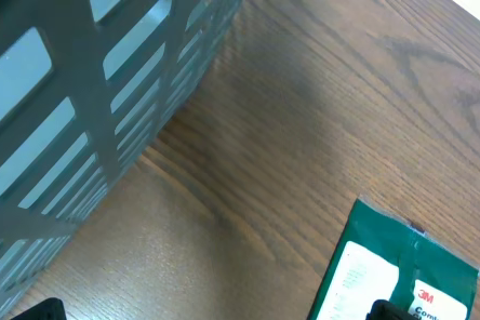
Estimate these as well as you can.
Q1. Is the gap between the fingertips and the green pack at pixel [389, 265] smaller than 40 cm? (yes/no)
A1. Yes

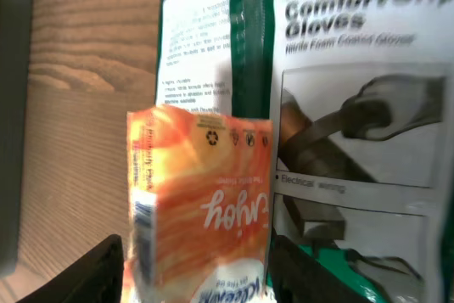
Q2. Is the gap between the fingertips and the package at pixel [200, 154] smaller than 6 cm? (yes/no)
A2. Yes

